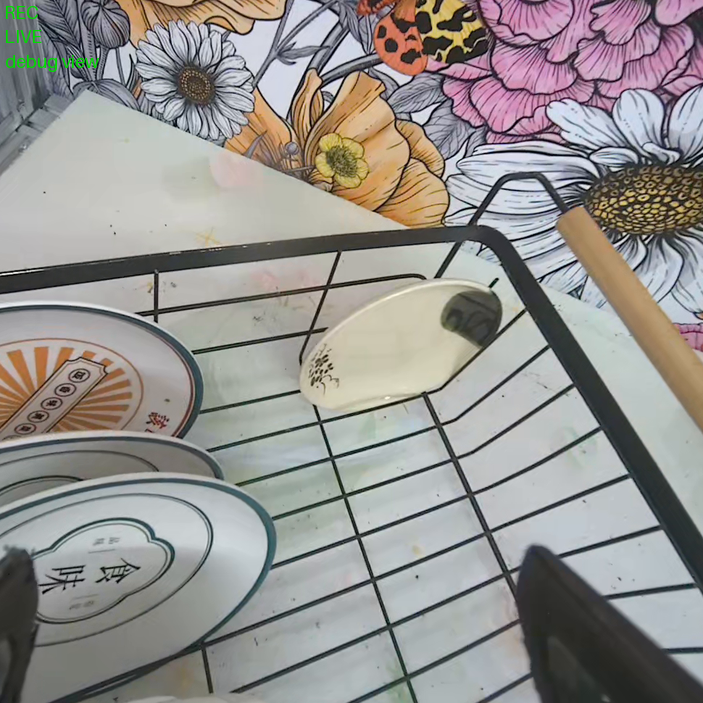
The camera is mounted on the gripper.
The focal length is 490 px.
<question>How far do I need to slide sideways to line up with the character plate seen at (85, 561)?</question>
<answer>left: 8.8 centimetres</answer>
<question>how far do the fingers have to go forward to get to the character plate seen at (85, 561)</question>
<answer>~9.1 centimetres</answer>
